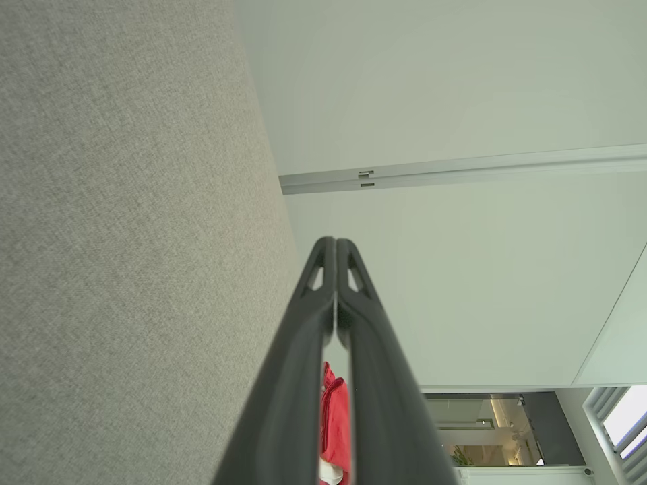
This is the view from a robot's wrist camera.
So how far away from us is the point at x=222, y=42 in this picture in cm?
29.3 cm
Could you estimate how far the point at x=624, y=209 is from the camera in cm?
78.6 cm
Which is the more faraway one, the point at x=168, y=347 or the point at x=348, y=66?
the point at x=348, y=66
Looking at this photo, what's the depth of the point at x=137, y=198 in cm?
18.2 cm
If I'm looking through this camera, how far away is the point at x=368, y=232 in cm?
90.0 cm
How far does the point at x=38, y=128 lie from the point of view of this shot in cm?
12.9 cm
